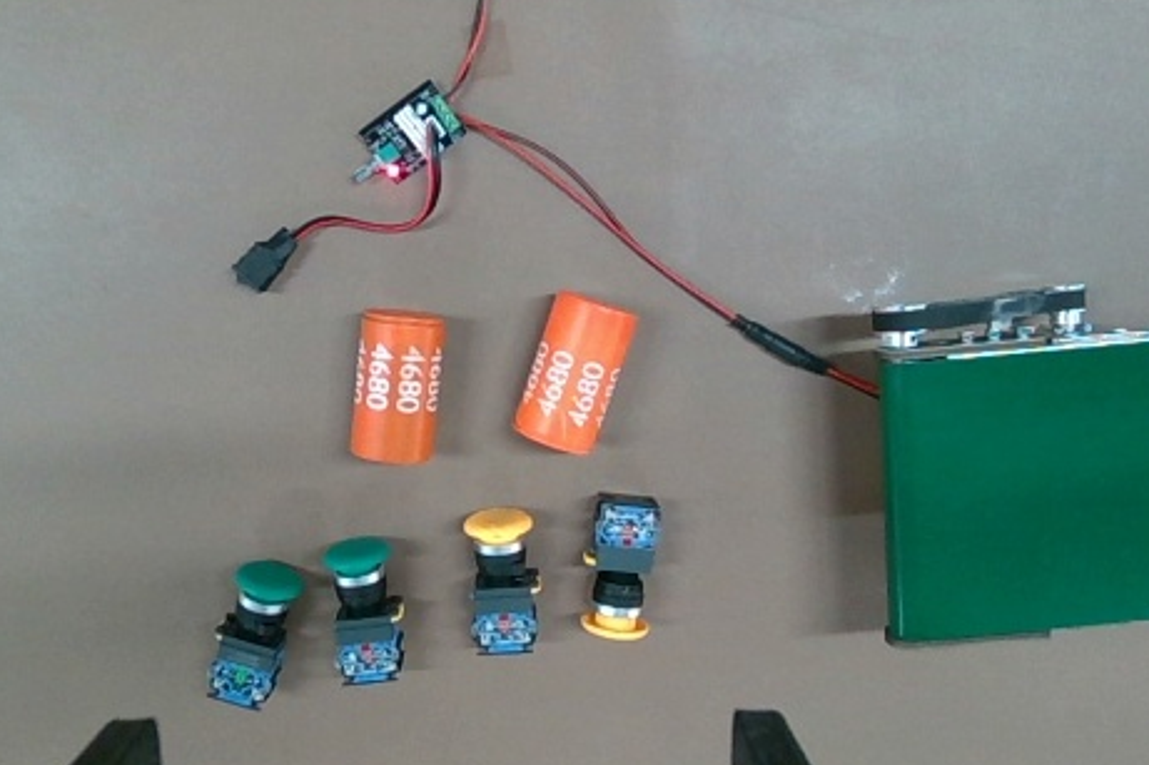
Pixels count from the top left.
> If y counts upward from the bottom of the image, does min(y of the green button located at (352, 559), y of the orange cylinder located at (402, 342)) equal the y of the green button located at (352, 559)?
yes
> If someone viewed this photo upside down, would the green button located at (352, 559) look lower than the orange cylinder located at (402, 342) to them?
no
